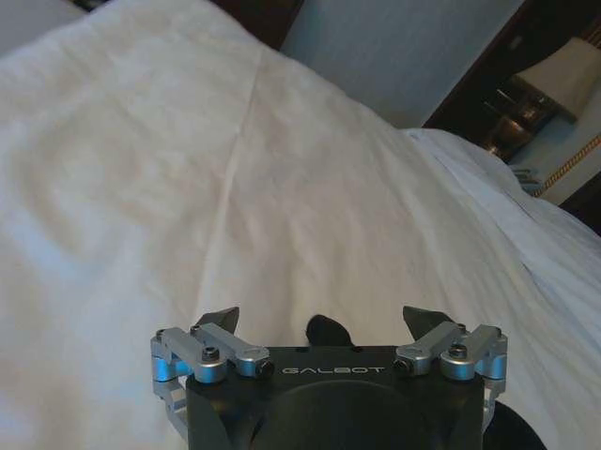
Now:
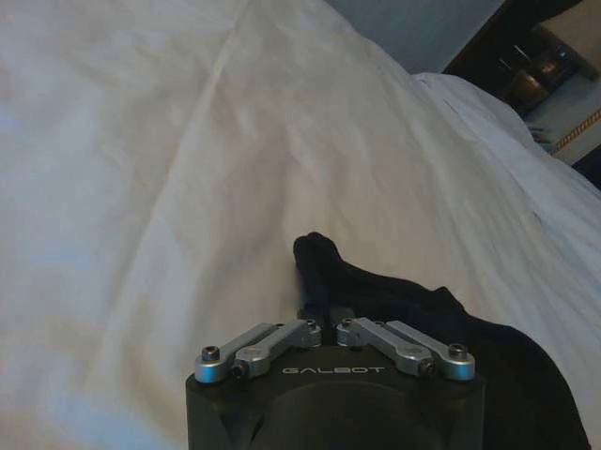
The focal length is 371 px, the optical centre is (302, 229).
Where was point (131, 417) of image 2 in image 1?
out of view
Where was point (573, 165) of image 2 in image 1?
[560, 205]
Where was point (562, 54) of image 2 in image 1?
[541, 101]
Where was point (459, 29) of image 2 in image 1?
[444, 76]
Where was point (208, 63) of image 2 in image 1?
[220, 175]
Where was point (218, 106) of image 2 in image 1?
[231, 218]
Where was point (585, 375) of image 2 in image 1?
[577, 435]
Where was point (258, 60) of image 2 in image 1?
[262, 159]
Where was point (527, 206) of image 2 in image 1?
[516, 259]
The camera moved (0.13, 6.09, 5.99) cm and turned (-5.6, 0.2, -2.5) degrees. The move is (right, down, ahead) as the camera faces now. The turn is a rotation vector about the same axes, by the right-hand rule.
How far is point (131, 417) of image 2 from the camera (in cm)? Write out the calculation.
Match in image 1: out of view, so can't triangulate
Depth by eye ≈ 14.9 cm
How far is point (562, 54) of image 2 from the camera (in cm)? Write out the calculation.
Match in image 1: (541, 101)
Lens distortion: small
Corrected for the turn = (541, 101) rotated by (5.6, -0.2, 2.5) degrees = (555, 70)
Disparity in y = 70 - 54 = 16 px
Pixels from centre = 70 - 229 = -159 px
Depth = (focal length * move down - pixels from centre * move ahead) / disparity = (371 * 6.09 - (-159) * 5.99) / 16 = (2259.39 - (-952.41)) / 16 = 3211.8 / 16 = 200.7 cm
